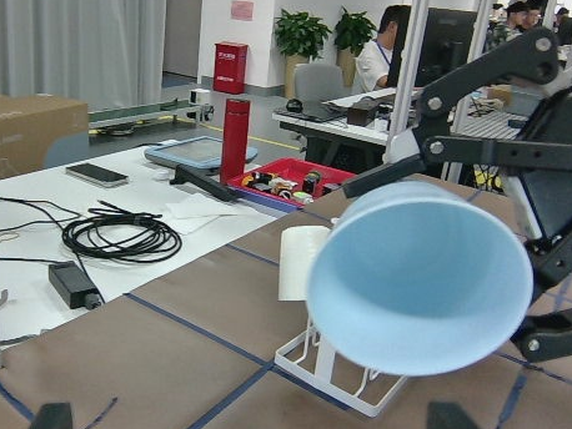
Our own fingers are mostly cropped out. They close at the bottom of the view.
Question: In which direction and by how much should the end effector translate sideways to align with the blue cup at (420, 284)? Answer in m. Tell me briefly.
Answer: About 0.103 meters right.

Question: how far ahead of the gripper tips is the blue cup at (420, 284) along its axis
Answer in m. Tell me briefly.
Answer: Around 0.157 meters forward.

